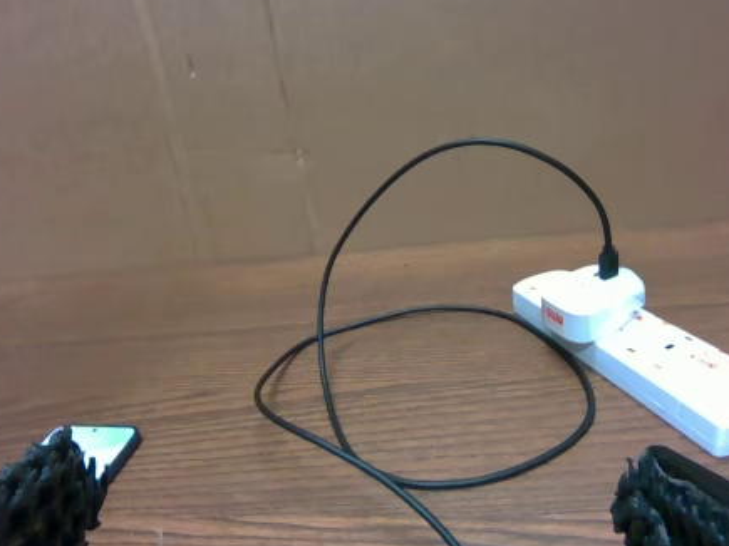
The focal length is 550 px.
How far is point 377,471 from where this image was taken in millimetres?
308

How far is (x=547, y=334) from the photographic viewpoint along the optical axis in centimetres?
42.3

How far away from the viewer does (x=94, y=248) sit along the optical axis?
70.1 cm

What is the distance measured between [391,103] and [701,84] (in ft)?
1.00

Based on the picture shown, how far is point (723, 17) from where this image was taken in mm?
496

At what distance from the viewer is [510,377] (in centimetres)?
39.4

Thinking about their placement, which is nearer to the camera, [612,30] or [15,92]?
[612,30]

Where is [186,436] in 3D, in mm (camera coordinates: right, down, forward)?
(-128, 118, 394)

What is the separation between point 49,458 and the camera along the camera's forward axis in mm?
83

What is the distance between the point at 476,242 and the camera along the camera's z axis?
24.22 inches

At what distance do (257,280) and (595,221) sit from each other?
1.251ft

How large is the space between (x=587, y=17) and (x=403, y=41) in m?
0.18

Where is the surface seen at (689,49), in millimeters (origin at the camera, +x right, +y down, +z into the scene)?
(312, -214, 511)

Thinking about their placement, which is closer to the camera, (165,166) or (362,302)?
(362,302)

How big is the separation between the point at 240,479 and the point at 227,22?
451 millimetres

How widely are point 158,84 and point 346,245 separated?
0.27 m

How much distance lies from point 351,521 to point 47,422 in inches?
10.99

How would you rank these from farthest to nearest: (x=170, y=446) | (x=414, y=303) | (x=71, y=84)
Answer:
1. (x=71, y=84)
2. (x=414, y=303)
3. (x=170, y=446)

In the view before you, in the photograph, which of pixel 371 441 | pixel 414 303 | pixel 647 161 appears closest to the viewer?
pixel 371 441

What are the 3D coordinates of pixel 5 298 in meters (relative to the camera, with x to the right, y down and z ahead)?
(-0.451, 0.033, 0.687)

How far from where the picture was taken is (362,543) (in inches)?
11.49

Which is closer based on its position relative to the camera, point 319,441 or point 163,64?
point 319,441

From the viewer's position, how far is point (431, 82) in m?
0.56
